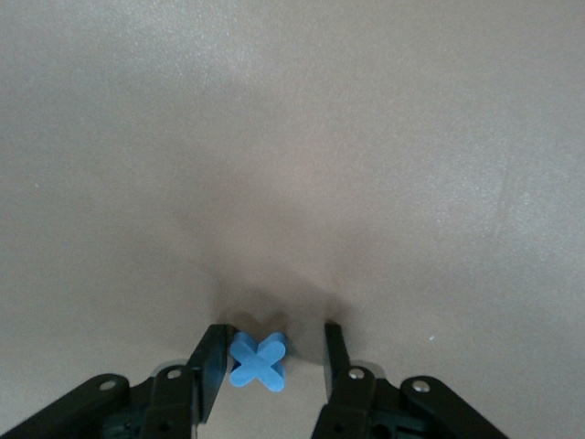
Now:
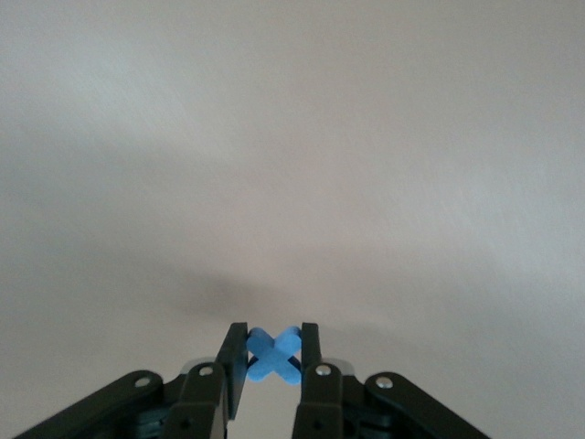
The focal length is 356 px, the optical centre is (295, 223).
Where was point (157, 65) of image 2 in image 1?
out of view
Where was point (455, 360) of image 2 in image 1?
[506, 247]
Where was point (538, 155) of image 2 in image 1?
out of view
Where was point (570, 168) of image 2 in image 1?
out of view
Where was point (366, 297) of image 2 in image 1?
[394, 125]
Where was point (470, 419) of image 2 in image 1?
[506, 336]
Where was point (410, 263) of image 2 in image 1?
[473, 81]
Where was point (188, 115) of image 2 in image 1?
out of view
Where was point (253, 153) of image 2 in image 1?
out of view
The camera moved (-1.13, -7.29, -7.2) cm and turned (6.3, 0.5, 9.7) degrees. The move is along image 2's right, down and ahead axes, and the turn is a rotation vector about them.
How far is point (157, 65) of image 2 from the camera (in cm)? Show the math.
In image 1: out of view, so can't triangulate
Depth ≈ 20.3 cm
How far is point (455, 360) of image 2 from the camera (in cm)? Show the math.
In image 1: (506, 247)
Lens distortion: small
With the camera's turn undone = (506, 247) rotated by (-6.3, -0.5, -9.7) degrees = (508, 250)
Disparity in y = 250 - 360 = -110 px
Pixels from centre = 250 - 223 = 27 px
Depth = (focal length * move down - pixels from centre * move ahead) / disparity = (356 * (-7.29) - 27 * (-7.2)) / (-110) = (-2595.24 - (-194.4)) / (-110) = -2400.84 / (-110) = 21.8 cm
